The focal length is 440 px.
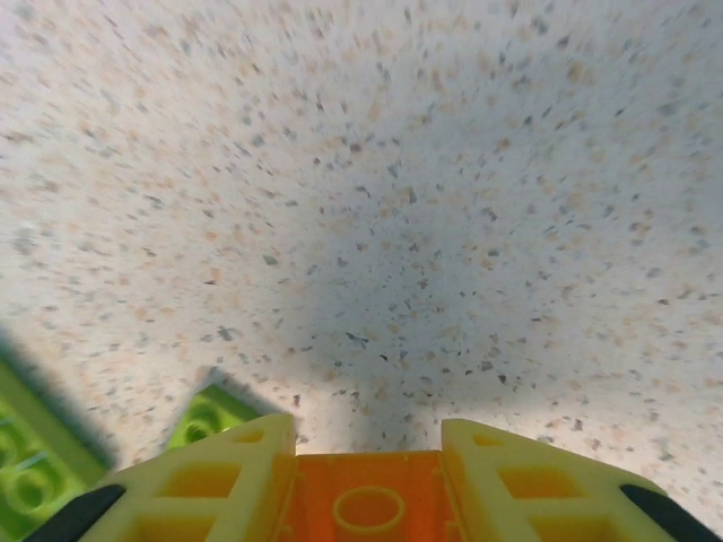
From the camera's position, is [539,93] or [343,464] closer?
[343,464]

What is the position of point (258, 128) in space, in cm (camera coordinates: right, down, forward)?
(-3.1, -4.3, 12.9)

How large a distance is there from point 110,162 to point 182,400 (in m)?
0.08

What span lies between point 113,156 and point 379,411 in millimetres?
112

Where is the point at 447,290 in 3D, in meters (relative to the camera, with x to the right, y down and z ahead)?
(0.024, 0.004, 0.124)

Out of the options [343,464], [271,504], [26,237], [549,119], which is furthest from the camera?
[26,237]

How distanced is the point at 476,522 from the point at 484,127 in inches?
3.80

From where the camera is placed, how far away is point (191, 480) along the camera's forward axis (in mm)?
71

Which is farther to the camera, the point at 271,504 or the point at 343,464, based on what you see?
the point at 343,464

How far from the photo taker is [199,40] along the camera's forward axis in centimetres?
13.0

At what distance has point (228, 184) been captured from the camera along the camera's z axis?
0.429 ft

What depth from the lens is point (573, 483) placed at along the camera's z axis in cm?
6.6

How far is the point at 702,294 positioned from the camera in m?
0.12

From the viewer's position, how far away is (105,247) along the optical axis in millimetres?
137

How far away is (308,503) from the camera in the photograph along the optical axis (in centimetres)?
8.9

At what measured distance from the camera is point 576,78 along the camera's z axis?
117 millimetres

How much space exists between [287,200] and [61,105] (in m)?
0.08

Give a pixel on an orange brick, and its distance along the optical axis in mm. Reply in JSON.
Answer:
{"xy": [367, 503], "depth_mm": 85}
